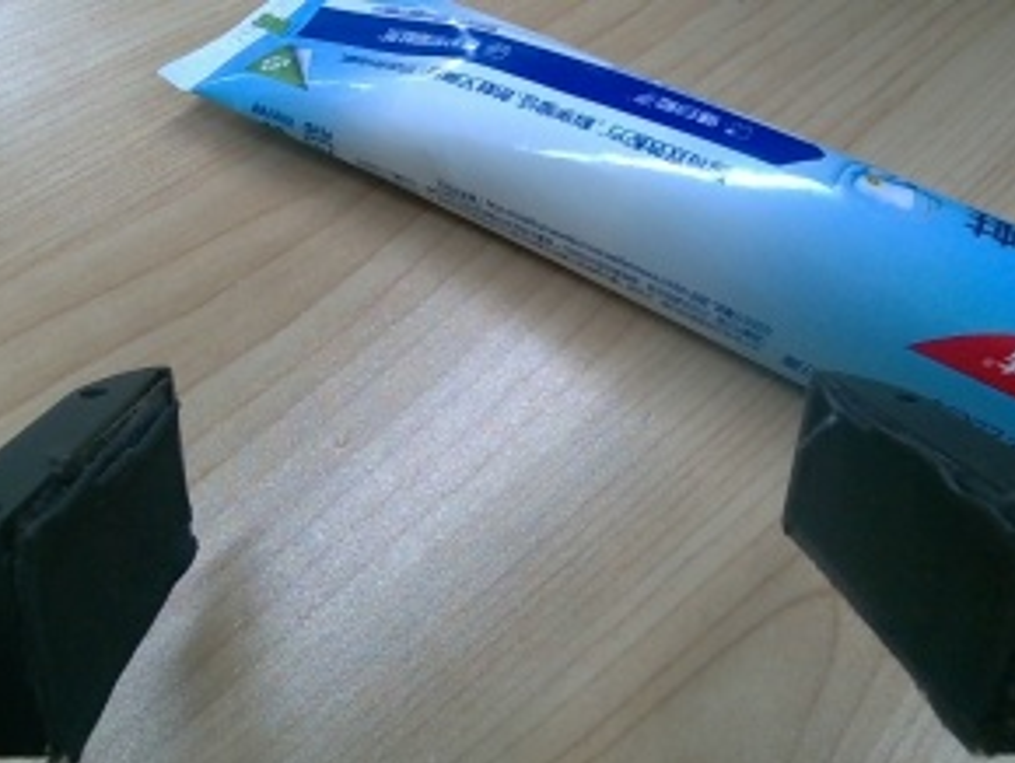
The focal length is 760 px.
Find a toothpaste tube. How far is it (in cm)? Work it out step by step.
Pixel: (841, 271)
Opposite edges: (660, 308), (738, 113)
Apparent span = sqrt((738 - 660)^2 + (308 - 113)^2) = 210 px
True span: about 3.5 cm
Distance from the camera = focal length * true span / apparent span = 760 * 3.5 / 210 = 12.7 cm
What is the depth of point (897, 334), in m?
0.12
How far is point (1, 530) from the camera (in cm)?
6.3
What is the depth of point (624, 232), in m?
0.13
